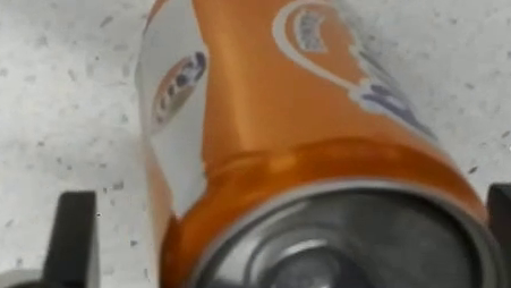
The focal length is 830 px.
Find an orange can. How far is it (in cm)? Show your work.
Location: (318, 214)
Endpoints: (150, 198), (453, 164)
Span in pixels = sqrt((453 - 150)^2 + (198 - 164)^2) = 305 px
Actual span ≈ 5.2 cm
Distance = focal length * actual span / span in pixels = 830 * 5.2 / 305 = 14.2 cm
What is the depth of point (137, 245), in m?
0.254
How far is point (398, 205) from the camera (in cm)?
13.7
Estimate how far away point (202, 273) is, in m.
0.136
